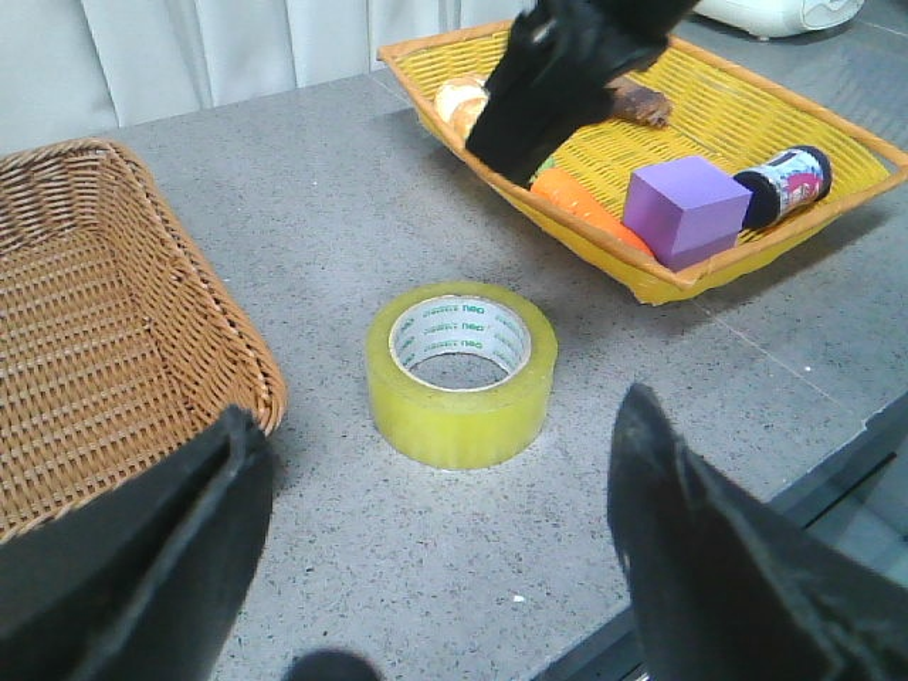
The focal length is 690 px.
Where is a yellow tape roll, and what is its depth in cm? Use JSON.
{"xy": [443, 426], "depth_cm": 36.7}
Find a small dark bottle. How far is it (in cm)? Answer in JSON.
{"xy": [796, 178], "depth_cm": 53.9}
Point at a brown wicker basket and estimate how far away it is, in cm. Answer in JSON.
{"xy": [128, 344], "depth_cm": 43.9}
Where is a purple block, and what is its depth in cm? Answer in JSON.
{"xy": [685, 206], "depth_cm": 46.7}
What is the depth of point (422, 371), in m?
0.45
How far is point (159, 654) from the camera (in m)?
0.08
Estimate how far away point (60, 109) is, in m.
0.65
